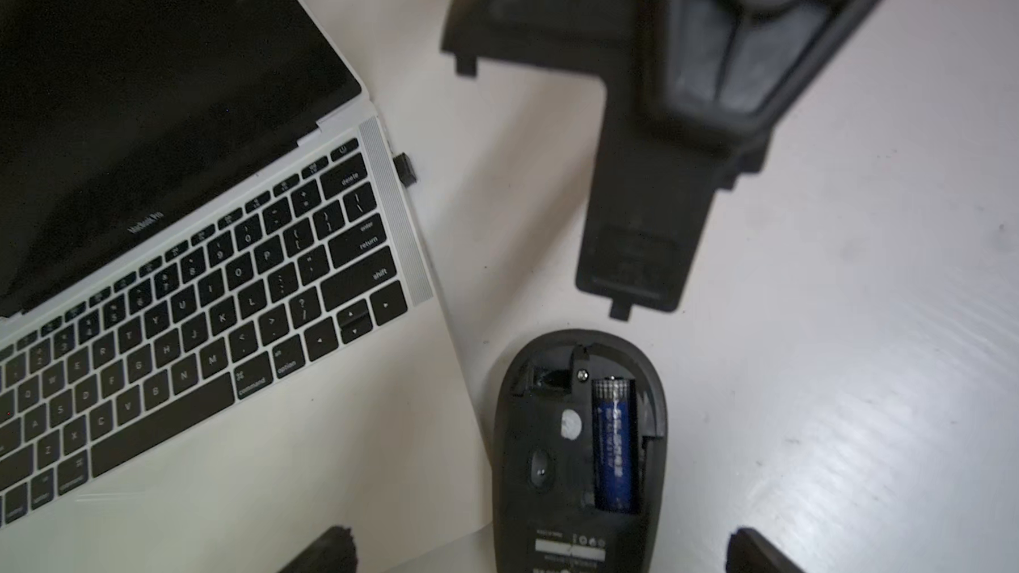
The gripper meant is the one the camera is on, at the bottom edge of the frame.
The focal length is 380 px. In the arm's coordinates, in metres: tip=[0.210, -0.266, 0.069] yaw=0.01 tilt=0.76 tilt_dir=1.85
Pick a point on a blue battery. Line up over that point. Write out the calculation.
Blue battery: at (615, 441)
Going straight down, the gripper lands at: (571, 517)
Gap right in the picture ~ 0.016 m
Gap up in the picture ~ 0.024 m
Picture right, in the arm's axes = (cos(yaw), sin(yaw)) = (cos(0.01), sin(0.01)) = (1.000, 0.010)
Picture up, in the arm's axes = (-sin(yaw), cos(yaw)) = (-0.010, 1.000)
Move = gap right * picture right + gap up * picture up = 0.016 * (1.000, 0.010) + 0.024 * (-0.010, 1.000) = (0.016, 0.024) m
New position = tip + move = (0.210, -0.266) + (0.016, 0.024) = (0.226, -0.242) m
Distance to move = sqrt(0.016**2 + 0.024**2) = 0.029 m
Lined up already (within 0.02 m)? 0.029 >= 0.02, so no
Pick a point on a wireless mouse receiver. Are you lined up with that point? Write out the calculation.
Wireless mouse receiver: at (405, 169)
Going straight down, the gripper lands at: (571, 517)
Gap right in the picture ~ -0.085 m
Gap up in the picture ~ 0.152 m
Picture right, in the arm's axes = (cos(yaw), sin(yaw)) = (cos(0.01), sin(0.01)) = (1.000, 0.010)
Picture up, in the arm's axes = (-sin(yaw), cos(yaw)) = (-0.010, 1.000)
Move = gap right * picture right + gap up * picture up = -0.085 * (1.000, 0.010) + 0.152 * (-0.010, 1.000) = (-0.087, 0.151) m
New position = tip + move = (0.210, -0.266) + (-0.087, 0.151) = (0.123, -0.115) m
Distance to move = sqrt((-0.087)**2 + 0.151**2) = 0.174 m
Lined up (within 0.02 m)? 0.174 >= 0.02, so no
